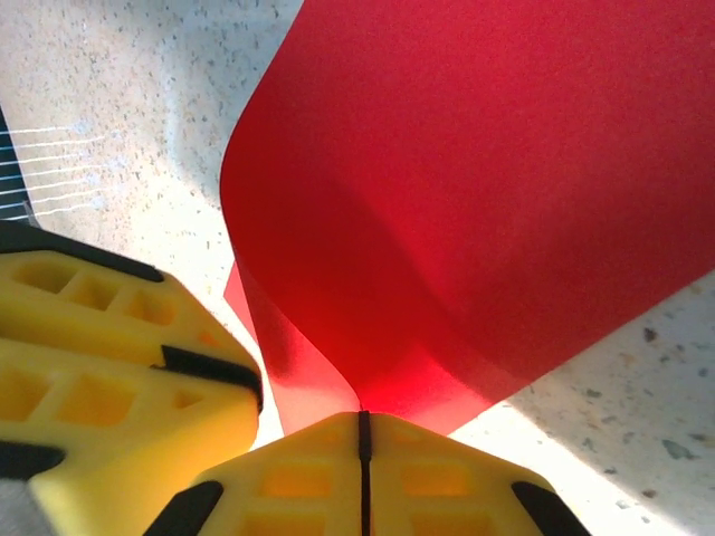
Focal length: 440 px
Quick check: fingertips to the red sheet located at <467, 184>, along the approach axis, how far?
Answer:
0.7 inches more.
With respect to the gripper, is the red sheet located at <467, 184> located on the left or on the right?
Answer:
Confirmed: right.
